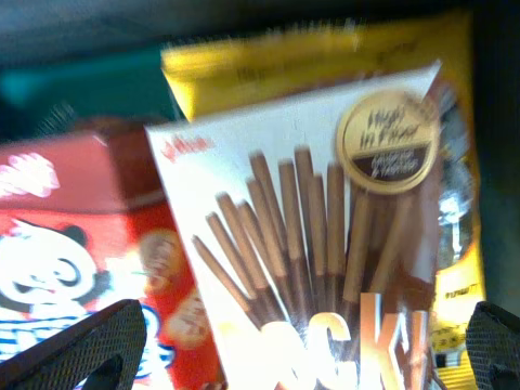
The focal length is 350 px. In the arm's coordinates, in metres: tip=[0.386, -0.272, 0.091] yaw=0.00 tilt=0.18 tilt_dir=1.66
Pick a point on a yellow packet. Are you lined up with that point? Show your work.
Yellow packet: at (226, 75)
Going straight down, the gripper lands at: (299, 304)
Error right in the image ≈ -0.025 m
Error up in the image ≈ 0.064 m
Image right, in the arm's axes = (cos(yaw), sin(yaw)) = (cos(0.00), sin(0.00)) = (1.000, 0.000)
Image up, in the arm's axes = (-sin(yaw), cos(yaw)) = (0.000, 1.000)
Move = error right · image right + error up · image up = -0.025 · (1.000, 0.000) + 0.064 · (0.000, 1.000) = (-0.025, 0.064) m
Target = tip + move = (0.386, -0.272) + (-0.025, 0.064) = (0.361, -0.208) m
Length of the move = √((-0.025)² + 0.064²) = 0.069 m
Lined up (within 0.02 m)? 0.069 ≥ 0.02, so no
